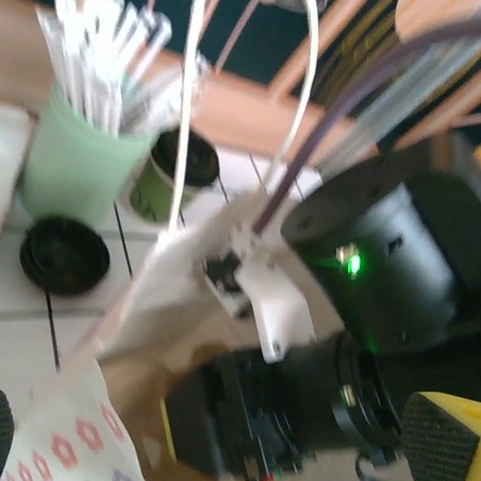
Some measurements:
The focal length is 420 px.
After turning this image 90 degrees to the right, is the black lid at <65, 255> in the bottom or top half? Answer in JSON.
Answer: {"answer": "top"}
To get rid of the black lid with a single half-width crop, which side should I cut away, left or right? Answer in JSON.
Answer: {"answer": "left"}
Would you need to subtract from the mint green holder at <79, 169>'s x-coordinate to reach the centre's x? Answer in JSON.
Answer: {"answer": "no"}
